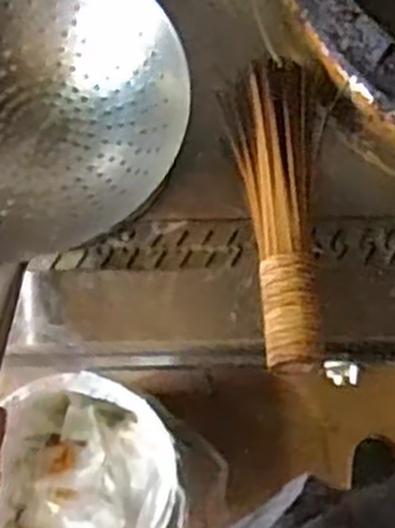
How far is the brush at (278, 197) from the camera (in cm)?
79.0
